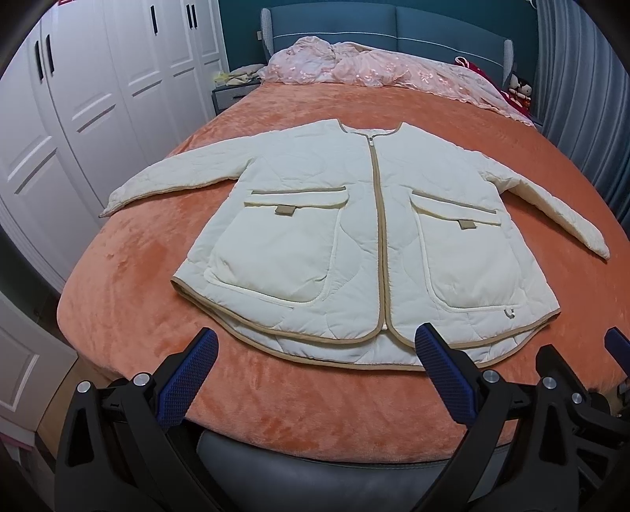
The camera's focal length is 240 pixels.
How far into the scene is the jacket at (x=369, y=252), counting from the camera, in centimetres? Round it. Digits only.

30

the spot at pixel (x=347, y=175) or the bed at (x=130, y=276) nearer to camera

bed at (x=130, y=276)

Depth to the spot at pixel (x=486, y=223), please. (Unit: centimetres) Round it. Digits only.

31

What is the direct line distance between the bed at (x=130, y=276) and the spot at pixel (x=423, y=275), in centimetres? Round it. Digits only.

43

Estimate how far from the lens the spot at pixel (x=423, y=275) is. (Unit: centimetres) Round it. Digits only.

27

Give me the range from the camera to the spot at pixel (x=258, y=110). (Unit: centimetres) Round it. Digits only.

79

